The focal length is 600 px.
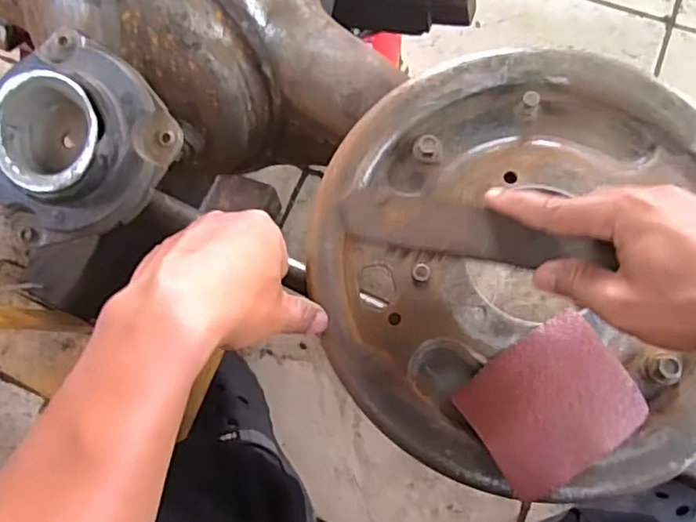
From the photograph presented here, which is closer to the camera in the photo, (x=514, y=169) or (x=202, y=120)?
(x=514, y=169)

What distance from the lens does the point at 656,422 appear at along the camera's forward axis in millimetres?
362

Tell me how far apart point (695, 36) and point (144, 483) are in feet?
2.953

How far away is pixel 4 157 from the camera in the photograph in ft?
1.298

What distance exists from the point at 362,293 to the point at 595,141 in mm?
197

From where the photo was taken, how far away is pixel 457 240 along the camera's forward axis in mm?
353

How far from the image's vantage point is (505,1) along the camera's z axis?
0.849 m

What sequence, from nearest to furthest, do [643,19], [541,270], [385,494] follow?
[541,270] < [385,494] < [643,19]

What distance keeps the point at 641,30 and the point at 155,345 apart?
84.0 cm

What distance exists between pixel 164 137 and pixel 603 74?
0.305 meters

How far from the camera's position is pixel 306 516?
2.092ft

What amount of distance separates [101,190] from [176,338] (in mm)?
181

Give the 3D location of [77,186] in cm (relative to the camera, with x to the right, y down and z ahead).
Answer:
(-17.6, -4.8, 39.3)

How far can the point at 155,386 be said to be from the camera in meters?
0.260

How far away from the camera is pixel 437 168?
42.7 cm

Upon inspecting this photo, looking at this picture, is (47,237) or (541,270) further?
(47,237)

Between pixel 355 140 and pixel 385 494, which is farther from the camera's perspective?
pixel 385 494

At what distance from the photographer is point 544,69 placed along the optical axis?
0.420m

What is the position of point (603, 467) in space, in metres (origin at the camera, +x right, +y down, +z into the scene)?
(0.151, 0.122, 0.357)

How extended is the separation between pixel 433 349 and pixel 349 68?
21.8cm

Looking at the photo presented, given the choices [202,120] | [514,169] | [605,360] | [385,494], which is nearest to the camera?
[605,360]

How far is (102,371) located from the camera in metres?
0.253

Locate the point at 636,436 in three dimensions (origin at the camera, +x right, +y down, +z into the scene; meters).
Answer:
(0.173, 0.105, 0.362)
